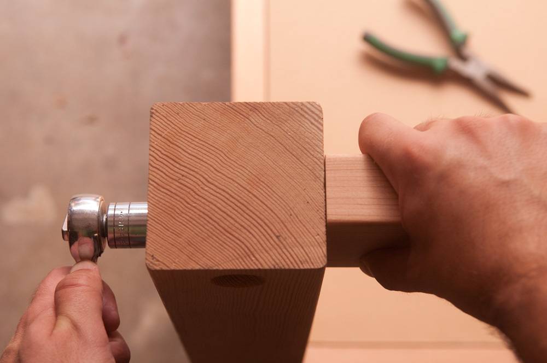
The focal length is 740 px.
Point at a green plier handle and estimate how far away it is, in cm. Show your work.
Position in the image: (407, 56)
Opposite edges: (362, 38), (446, 68)
Apparent size = sqrt((446 - 362)^2 + (68 - 38)^2) = 89 px
True size: about 8.5 cm
Distance from the camera = focal length * true size / apparent size = 740 * 8.5 / 89 = 70.7 cm
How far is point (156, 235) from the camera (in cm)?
37.6
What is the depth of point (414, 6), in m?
0.762
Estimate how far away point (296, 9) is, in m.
0.739
